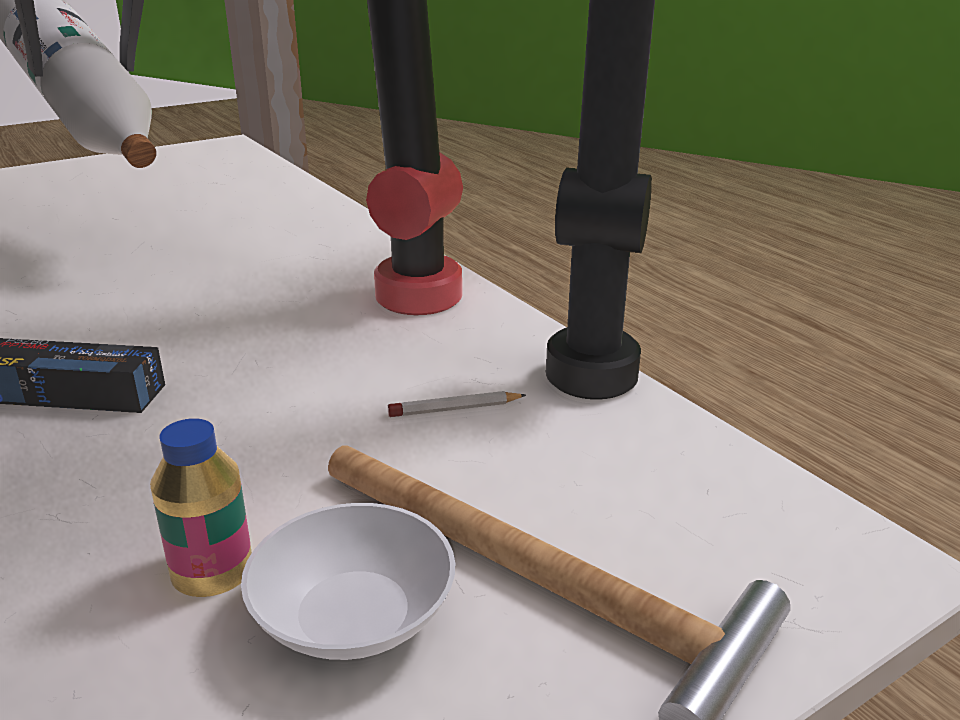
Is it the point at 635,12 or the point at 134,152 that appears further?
the point at 134,152

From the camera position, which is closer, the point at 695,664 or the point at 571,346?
the point at 695,664

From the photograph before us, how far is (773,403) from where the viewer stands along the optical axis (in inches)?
79.97

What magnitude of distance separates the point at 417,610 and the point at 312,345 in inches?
14.49

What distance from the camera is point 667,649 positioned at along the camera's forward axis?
1.579ft

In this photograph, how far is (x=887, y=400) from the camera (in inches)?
80.52

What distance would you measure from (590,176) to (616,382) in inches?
6.75

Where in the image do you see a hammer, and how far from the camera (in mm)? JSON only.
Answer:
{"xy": [596, 590], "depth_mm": 503}

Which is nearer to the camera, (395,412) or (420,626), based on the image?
(420,626)

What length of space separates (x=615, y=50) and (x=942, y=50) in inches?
128.25

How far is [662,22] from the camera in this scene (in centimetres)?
374.5

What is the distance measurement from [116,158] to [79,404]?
783 mm

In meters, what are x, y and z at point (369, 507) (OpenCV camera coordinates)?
(-0.069, 0.093, 0.550)

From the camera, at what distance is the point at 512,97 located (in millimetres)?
4243

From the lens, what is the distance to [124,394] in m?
0.704

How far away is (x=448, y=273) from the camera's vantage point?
88.0 centimetres

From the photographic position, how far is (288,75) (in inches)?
110.42

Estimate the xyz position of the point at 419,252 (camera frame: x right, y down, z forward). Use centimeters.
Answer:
(-5.9, -10.6, 86.0)

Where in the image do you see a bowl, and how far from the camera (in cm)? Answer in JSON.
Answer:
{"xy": [348, 579], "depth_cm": 53.6}
